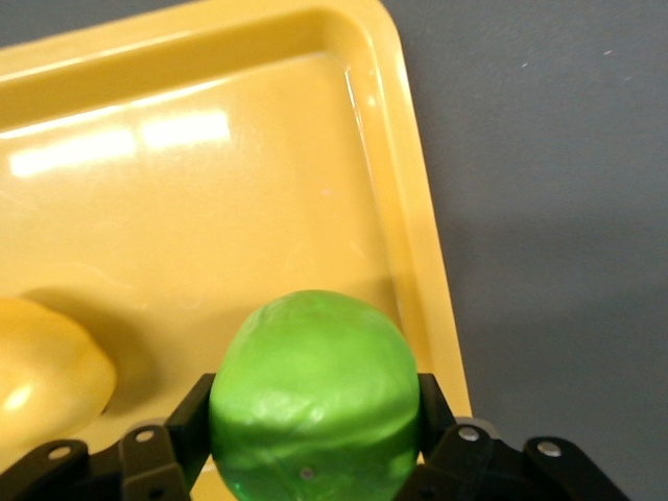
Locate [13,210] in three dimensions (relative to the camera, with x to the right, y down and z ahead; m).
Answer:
(-0.171, -0.022, 0.212)

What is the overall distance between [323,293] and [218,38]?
13.5cm

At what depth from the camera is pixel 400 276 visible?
0.701 feet

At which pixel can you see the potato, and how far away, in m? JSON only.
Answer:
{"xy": [41, 365], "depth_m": 0.173}

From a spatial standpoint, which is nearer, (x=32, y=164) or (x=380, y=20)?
(x=380, y=20)

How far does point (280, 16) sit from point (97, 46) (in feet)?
0.279

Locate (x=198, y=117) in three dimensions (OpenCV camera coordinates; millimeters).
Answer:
(-71, -70, 208)

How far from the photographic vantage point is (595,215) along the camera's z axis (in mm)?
221

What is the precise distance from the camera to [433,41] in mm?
204

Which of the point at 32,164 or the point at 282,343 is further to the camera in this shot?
the point at 32,164

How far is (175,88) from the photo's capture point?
0.206 meters

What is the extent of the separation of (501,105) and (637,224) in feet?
0.337

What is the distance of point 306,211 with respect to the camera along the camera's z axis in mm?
216

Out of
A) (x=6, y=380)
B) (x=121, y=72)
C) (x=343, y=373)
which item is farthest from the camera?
(x=121, y=72)

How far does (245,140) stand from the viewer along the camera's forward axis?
0.210 metres

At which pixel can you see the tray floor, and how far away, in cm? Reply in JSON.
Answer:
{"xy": [210, 210], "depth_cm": 21.5}

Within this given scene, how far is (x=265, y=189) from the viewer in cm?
21.4

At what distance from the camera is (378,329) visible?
4.98 inches

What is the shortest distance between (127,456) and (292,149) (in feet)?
0.508

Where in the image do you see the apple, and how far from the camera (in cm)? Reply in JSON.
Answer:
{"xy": [312, 390], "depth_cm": 10.8}
